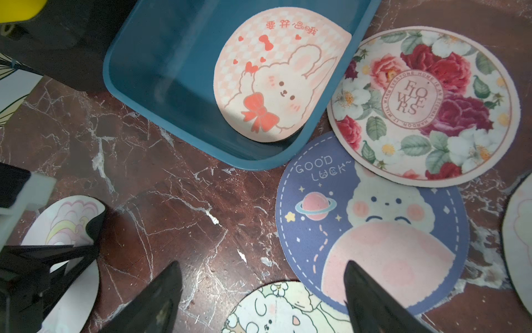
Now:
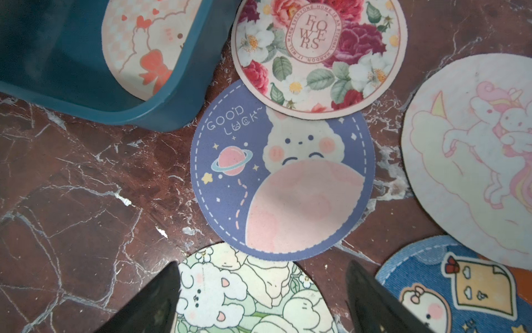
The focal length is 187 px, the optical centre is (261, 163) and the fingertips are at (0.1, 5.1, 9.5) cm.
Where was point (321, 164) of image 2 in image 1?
[407, 230]
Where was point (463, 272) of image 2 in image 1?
out of view
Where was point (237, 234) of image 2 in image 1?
[313, 277]
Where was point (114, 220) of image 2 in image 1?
[202, 234]
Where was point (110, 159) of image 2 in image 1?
[206, 179]
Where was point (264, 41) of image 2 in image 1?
[360, 99]
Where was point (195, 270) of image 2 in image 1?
[269, 301]
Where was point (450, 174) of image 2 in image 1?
out of view
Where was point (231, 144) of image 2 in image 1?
[316, 191]
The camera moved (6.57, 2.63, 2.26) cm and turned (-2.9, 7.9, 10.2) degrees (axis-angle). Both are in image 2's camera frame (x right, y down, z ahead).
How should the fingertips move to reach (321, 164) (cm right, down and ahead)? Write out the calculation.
In image 1: (407, 230)
Lens distortion: small
With the camera's turn undone = (407, 230) rotated by (2.9, -7.9, -10.2) degrees = (375, 192)
Disparity in x = 375 - 321 = 54 px
Pixels from centre = 375 - 261 = 114 px
Depth = (focal length * move right - pixels from centre * move ahead) / disparity = (187 * 6.57 - 114 * 2.26) / 54 = (1228.59 - 257.64) / 54 = 970.95 / 54 = 18.0 cm
Right of the camera = (x - centre x) * depth / focal length = (321 - 261) * 18.0 / 187 = 5.8 cm
Down from the camera = (y - centre y) * depth / focal length = (164 - 163) * 18.0 / 187 = 0.1 cm
From the fingertips = (right, down, depth) - fingertips = (5.8, 0.1, 18.0) - (0.1, 5.1, 9.5) = (5.7, -5.0, 8.5) cm
Between the fingers? no
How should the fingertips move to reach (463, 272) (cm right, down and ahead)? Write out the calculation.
In image 1: out of view, so can't triangulate
Depth by eye ~ 15.7 cm
Right of the camera ~ 17.0 cm
Down from the camera ~ 8.5 cm
From the fingertips = (right, down, depth) - fingertips = (17.0, 8.5, 15.7) - (0.1, 5.1, 9.5) = (16.9, 3.4, 6.2) cm
Between the fingers? no
